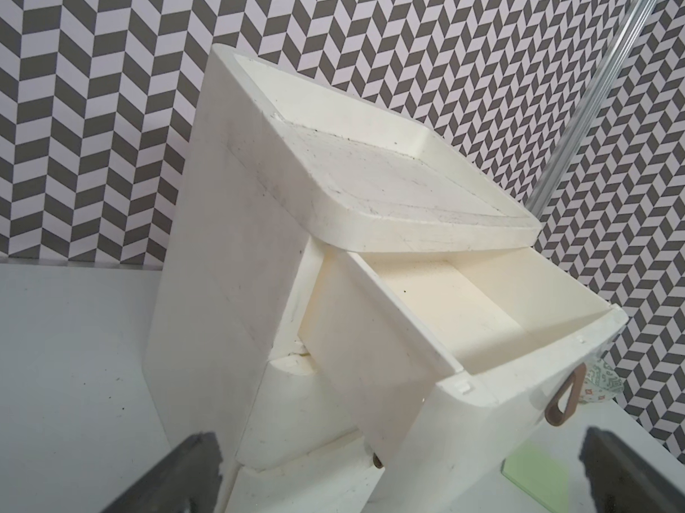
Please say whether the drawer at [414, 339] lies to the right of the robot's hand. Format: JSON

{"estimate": true}

